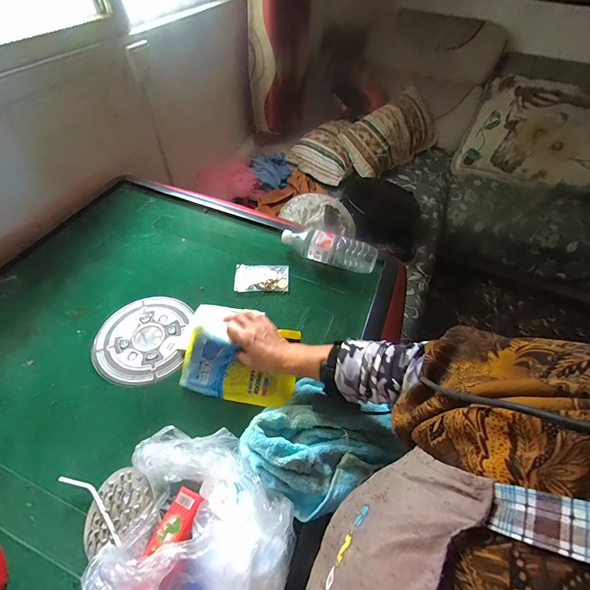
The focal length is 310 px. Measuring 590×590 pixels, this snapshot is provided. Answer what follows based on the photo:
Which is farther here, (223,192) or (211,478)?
(223,192)

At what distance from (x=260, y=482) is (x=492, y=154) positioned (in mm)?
1782

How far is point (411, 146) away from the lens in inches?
66.17

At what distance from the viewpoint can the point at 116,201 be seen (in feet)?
2.737

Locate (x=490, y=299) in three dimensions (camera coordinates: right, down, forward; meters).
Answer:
(0.990, 0.023, 1.567)

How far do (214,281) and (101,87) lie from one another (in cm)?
66.0

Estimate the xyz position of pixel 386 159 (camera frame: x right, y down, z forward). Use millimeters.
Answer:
(467, -691, 1586)

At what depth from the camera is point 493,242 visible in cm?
133.1

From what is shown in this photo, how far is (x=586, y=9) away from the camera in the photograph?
0.855 m

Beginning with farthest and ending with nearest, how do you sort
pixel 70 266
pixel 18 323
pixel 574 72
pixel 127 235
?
pixel 574 72 > pixel 127 235 > pixel 70 266 > pixel 18 323

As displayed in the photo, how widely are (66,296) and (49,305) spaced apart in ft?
0.110

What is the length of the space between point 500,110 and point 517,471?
74.96 inches

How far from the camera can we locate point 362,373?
41.0 cm

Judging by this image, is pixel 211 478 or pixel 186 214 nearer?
pixel 211 478

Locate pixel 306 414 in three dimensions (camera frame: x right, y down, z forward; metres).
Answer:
(0.017, 0.183, 0.474)

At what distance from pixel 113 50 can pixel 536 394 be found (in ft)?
3.784

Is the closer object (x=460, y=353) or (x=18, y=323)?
(x=460, y=353)

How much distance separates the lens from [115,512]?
419 millimetres

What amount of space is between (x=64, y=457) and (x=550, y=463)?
0.594 meters

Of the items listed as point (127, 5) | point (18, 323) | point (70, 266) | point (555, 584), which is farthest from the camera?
point (127, 5)

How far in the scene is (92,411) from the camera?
0.514m

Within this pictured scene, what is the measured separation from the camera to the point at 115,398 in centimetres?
52.9

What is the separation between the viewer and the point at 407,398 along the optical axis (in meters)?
0.325
